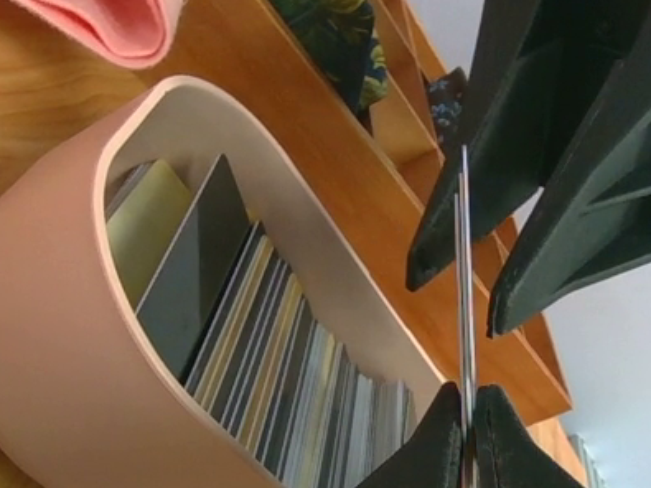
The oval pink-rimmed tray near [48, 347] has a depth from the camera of 128 millimeters.
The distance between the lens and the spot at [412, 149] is 380 millimeters.
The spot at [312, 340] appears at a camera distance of 218 millimeters.
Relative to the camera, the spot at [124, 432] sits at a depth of 129 millimeters.
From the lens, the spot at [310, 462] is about 187 millimeters away.
